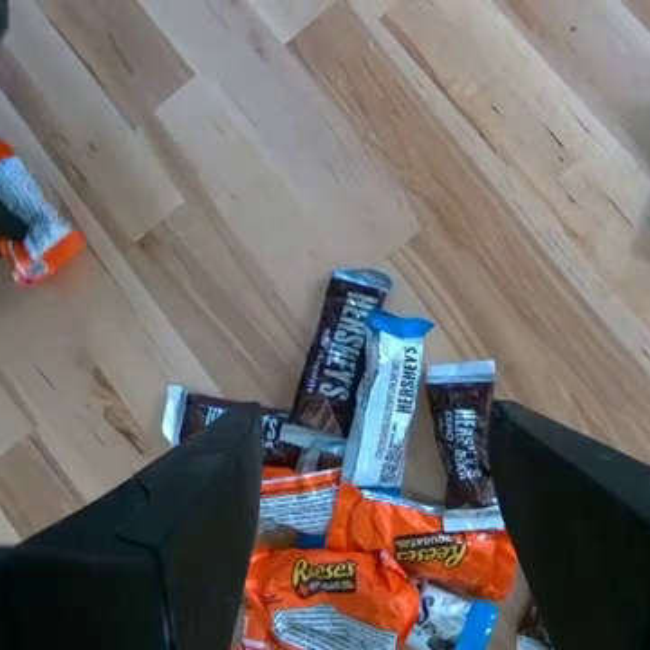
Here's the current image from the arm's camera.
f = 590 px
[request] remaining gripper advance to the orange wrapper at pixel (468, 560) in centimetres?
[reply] 11.0 centimetres
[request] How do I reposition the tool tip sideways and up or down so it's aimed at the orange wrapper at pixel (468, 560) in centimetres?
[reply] 5.1 centimetres right / 13.1 centimetres down
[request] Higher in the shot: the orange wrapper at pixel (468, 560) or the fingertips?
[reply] the fingertips
